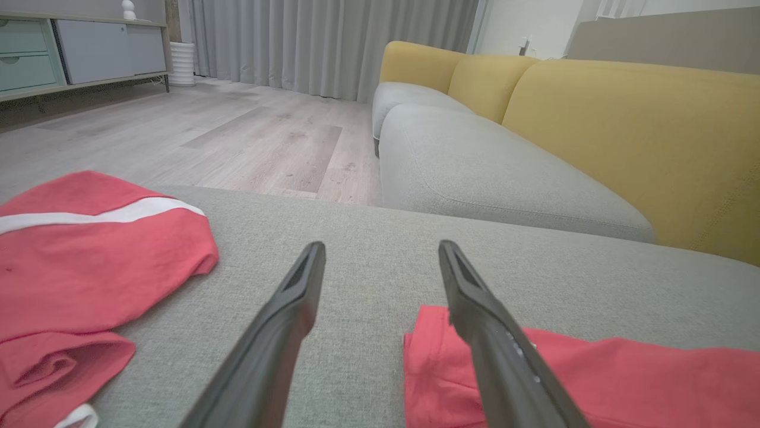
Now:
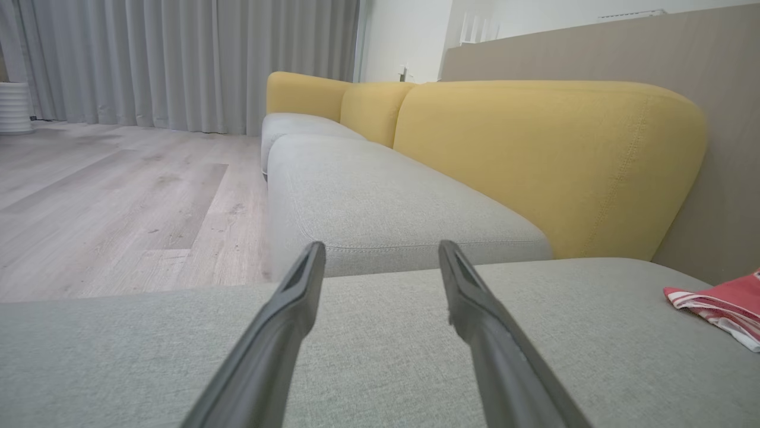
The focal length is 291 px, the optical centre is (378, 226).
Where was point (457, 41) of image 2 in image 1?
[593, 14]
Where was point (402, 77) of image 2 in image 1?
[523, 50]
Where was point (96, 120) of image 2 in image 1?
[238, 78]
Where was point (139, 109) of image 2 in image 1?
[272, 71]
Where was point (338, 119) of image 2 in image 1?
[447, 91]
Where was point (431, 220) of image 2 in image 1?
[537, 192]
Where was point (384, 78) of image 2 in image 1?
[502, 51]
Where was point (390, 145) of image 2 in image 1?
[499, 121]
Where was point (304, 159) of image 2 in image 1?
[422, 127]
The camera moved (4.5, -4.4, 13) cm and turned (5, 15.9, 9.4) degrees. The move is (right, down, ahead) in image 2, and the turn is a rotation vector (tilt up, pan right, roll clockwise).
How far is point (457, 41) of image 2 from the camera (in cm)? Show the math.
In image 1: (593, 14)
Lens distortion: too large to triangulate
Depth by eye ≈ 164.0 cm
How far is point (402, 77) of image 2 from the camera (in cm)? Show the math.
In image 1: (523, 50)
Lens distortion: small
With the camera's turn undone = (523, 50) rotated by (-5, -15.9, -9.4) degrees = (404, 82)
Disparity in y = 82 − 77 = 5 px, too small to triangulate
Depth by eye ≈ 212.6 cm
